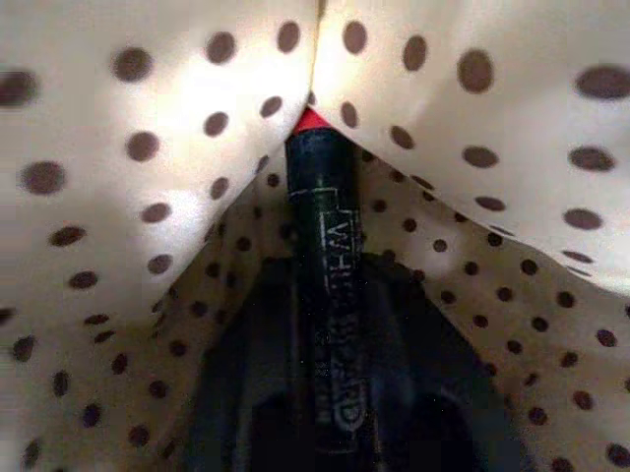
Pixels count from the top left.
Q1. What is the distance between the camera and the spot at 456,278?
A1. 10.4cm

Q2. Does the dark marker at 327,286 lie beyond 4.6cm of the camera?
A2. yes

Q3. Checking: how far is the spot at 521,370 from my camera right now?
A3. 9.5cm

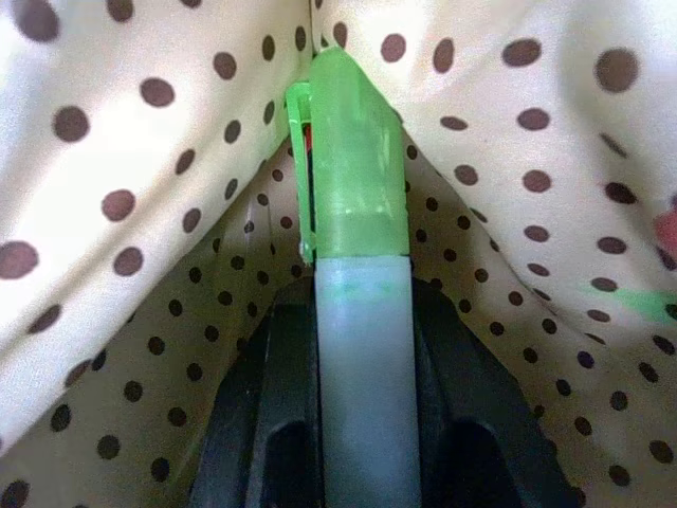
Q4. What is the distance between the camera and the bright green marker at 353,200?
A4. 7.1cm

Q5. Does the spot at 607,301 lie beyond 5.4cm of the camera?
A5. yes

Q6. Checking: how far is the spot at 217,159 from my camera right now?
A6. 7.7cm

